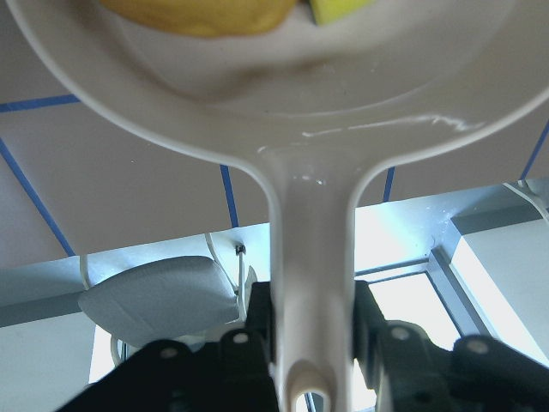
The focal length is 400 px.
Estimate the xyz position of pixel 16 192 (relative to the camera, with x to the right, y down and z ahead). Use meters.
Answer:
(-0.319, -0.015, 0.482)

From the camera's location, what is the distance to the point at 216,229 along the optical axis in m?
0.592

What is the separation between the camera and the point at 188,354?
107mm

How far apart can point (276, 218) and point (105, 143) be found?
1.259 ft

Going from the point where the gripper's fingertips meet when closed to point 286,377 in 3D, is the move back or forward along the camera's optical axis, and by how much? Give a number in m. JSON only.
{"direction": "back", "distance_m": 0.018}

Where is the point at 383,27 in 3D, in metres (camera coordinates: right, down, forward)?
(0.049, -0.085, 0.191)

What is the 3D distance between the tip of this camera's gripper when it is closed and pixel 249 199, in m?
0.412

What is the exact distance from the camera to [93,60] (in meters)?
0.159

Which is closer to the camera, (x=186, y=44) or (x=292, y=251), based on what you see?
(x=292, y=251)

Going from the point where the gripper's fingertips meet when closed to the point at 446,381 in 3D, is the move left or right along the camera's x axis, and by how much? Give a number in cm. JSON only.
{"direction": "right", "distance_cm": 2.4}

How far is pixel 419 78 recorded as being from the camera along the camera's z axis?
193 millimetres

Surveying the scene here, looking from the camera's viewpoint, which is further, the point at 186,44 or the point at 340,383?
the point at 186,44

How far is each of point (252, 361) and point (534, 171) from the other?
69.8 cm

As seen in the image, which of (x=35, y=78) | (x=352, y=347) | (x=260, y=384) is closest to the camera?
(x=260, y=384)

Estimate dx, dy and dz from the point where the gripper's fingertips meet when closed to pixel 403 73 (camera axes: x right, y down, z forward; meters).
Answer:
(0.047, -0.102, 0.034)

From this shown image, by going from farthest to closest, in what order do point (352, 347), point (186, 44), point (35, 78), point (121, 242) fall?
point (121, 242) > point (35, 78) > point (186, 44) > point (352, 347)

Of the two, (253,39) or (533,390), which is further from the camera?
(253,39)

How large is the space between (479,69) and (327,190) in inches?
3.85

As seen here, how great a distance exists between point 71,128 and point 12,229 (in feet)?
0.599

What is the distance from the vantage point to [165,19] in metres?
0.181

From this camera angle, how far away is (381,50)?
194 mm

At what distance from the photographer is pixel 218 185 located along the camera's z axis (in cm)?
53.8

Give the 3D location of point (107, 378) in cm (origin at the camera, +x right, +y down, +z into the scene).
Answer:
(-4.0, 4.0, 9.3)

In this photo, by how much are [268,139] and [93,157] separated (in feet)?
1.223

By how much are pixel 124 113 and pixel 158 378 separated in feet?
0.301

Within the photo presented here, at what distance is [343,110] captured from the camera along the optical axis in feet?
0.637

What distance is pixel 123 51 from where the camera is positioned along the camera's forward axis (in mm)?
181
